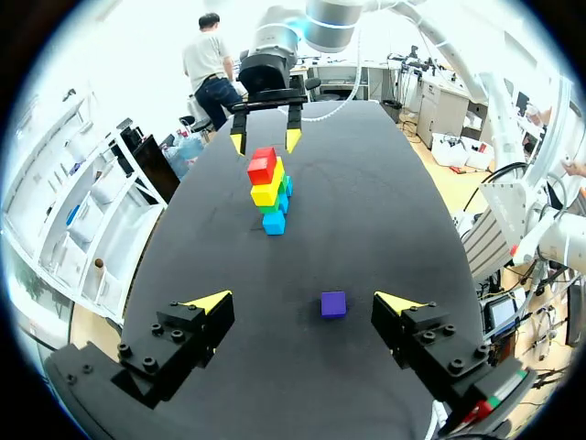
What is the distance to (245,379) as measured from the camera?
0.196 metres

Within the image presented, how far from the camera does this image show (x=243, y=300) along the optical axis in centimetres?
27.2

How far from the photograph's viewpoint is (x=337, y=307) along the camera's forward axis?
223 millimetres

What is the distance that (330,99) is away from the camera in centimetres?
205.2

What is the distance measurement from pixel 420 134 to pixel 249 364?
2.498 metres

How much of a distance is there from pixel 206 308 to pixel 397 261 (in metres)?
0.281

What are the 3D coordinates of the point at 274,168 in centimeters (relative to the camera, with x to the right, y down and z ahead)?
(-4.4, -8.9, 29.7)

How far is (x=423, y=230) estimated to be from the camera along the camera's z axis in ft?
0.986

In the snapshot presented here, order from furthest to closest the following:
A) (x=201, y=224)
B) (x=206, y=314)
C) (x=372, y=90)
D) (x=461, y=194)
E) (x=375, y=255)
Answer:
(x=372, y=90) > (x=461, y=194) > (x=201, y=224) > (x=375, y=255) > (x=206, y=314)

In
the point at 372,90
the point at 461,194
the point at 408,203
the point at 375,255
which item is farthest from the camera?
the point at 372,90

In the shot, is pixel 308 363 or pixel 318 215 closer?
pixel 308 363

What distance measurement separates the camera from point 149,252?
1.160 ft

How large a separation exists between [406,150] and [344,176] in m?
0.221

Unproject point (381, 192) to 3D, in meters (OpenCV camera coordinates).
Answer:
(0.161, -0.064, 0.366)

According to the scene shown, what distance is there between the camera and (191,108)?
2.149m

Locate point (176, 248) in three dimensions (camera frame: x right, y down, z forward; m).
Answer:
(-0.271, 0.053, 0.350)

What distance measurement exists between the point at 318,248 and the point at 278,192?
0.397ft

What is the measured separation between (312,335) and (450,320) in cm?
21.3

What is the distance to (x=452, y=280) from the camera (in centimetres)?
23.4

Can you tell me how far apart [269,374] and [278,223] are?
235mm

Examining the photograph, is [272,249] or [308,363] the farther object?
[272,249]

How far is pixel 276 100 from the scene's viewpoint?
26.2 cm
